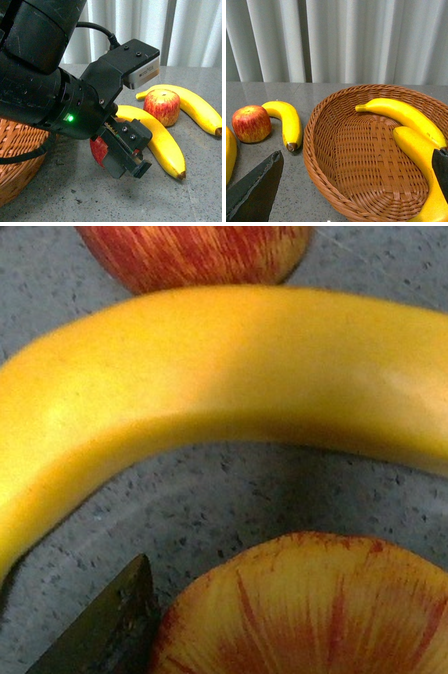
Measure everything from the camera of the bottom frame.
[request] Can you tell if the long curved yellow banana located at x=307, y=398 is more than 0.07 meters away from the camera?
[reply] Yes.
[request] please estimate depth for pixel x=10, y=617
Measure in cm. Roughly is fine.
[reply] Roughly 16 centimeters.
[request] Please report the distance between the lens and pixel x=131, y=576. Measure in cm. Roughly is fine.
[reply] Roughly 9 centimeters.
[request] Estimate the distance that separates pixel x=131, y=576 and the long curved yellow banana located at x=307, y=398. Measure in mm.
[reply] Roughly 57 millimeters.
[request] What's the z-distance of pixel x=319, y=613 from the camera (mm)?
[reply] Roughly 72 millimeters.
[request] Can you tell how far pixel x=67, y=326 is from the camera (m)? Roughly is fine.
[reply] Roughly 0.14 meters.
